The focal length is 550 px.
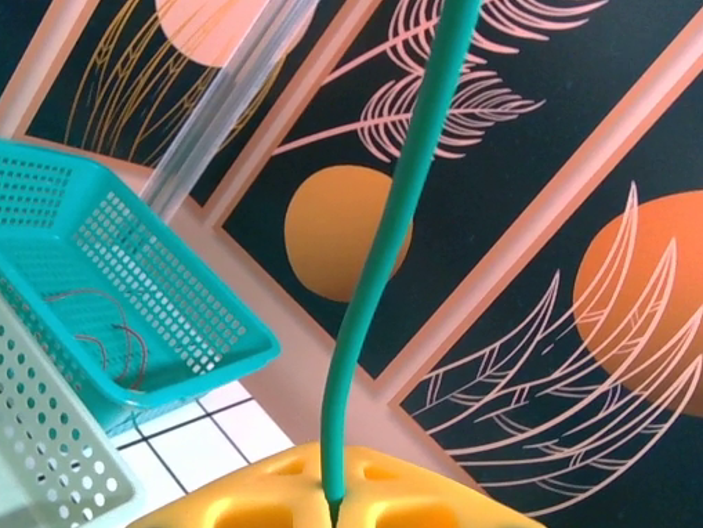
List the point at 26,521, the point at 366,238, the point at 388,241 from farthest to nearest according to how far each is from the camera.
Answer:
the point at 366,238 > the point at 26,521 > the point at 388,241

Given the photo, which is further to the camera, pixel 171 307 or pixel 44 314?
pixel 171 307

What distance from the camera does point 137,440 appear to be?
1.614 ft

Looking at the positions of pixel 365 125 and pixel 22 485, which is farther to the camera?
pixel 365 125

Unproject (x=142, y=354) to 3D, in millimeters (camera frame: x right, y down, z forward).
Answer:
(-228, 99, 586)

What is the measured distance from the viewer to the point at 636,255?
585mm

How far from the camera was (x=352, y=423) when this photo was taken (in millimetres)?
695

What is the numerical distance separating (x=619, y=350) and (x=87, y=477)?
1.704ft

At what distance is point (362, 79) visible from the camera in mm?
706

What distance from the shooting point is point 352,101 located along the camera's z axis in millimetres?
711

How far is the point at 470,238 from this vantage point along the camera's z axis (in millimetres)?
650

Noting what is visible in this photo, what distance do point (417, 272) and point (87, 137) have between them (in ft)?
1.423

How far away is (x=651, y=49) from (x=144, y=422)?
0.637m

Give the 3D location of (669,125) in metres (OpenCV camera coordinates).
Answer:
(0.327, -0.143, 0.576)

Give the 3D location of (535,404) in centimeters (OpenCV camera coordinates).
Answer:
(20.5, 15.7, 61.7)

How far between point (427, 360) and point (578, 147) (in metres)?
0.295

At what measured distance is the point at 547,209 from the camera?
61.9 cm

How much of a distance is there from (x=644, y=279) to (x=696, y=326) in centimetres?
6.6

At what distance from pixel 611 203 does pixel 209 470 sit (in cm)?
49.9

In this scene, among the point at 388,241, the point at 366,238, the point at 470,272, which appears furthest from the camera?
the point at 366,238

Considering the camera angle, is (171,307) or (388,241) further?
(171,307)

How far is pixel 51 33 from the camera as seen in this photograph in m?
0.530

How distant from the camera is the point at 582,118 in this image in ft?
1.990
